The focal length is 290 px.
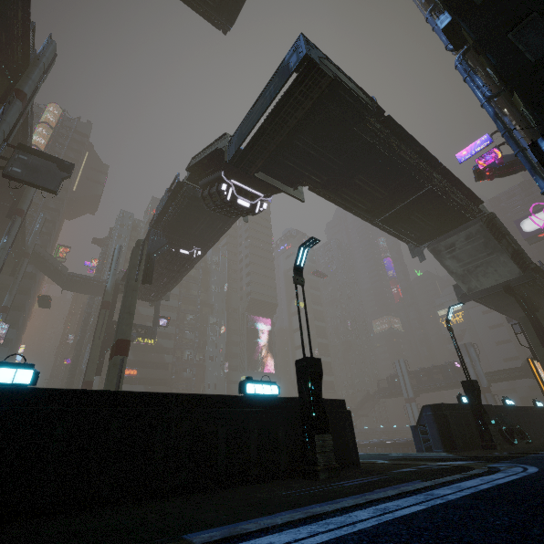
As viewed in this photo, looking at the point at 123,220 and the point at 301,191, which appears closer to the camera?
the point at 301,191

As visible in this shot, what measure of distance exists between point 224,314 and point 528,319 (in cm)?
5892

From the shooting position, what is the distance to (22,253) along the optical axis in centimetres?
4446

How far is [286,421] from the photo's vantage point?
805 cm

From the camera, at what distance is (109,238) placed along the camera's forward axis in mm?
70239

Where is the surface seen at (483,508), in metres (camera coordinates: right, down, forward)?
(2.77, 3.11, 3.87)

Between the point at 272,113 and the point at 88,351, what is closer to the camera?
the point at 272,113

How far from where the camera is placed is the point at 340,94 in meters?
13.1

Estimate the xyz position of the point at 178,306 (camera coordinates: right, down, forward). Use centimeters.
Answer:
(-2098, 759, 6433)

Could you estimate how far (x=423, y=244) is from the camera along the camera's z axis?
78.9 feet

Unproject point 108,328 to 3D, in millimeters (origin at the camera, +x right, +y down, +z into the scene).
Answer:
(-19280, 6564, 33564)

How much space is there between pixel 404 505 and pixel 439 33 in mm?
16412

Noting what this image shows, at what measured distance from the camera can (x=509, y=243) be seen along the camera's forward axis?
74.9ft

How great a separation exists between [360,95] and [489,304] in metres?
25.0

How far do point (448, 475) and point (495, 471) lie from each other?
1.43 meters

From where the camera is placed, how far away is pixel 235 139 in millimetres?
14952

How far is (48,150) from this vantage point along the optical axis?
60.7 m

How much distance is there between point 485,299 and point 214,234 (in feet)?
83.0

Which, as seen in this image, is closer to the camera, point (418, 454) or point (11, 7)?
point (418, 454)

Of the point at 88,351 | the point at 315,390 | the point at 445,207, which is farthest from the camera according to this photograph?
the point at 88,351

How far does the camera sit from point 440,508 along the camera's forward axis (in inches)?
156

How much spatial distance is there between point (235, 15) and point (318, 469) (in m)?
28.9

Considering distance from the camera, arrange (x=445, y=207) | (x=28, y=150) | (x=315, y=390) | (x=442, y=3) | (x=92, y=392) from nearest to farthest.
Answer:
1. (x=92, y=392)
2. (x=315, y=390)
3. (x=442, y=3)
4. (x=445, y=207)
5. (x=28, y=150)
